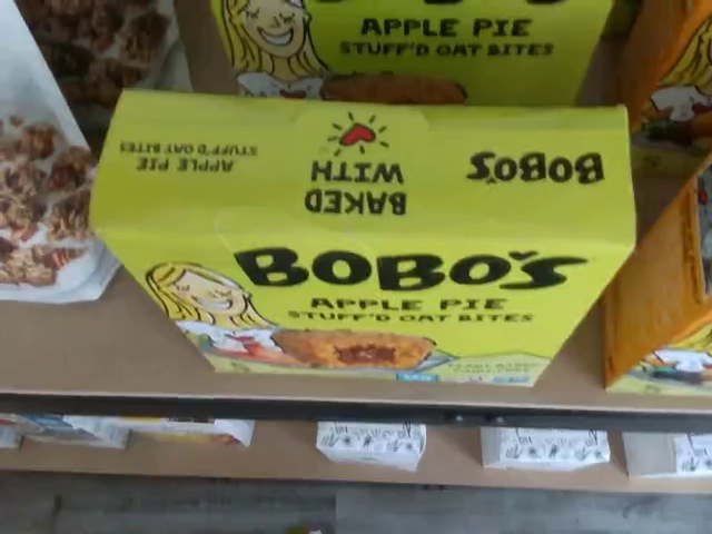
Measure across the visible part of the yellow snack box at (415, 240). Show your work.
Actual size ≈ 15.2 cm
Opposite edges: (95, 230), (631, 248)
Apparent size = √((631 - 95)² + (248 - 230)²) = 536 px
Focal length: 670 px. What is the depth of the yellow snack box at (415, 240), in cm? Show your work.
Distance from the camera = focal length × actual size / apparent size = 670 × 15.2 / 536 = 19.0 cm
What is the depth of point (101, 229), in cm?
19.4
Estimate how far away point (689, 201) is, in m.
0.23
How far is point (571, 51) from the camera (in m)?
0.27
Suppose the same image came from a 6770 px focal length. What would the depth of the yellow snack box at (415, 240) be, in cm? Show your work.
Distance from the camera = focal length × actual size / apparent size = 6770 × 15.2 / 536 = 192.0 cm
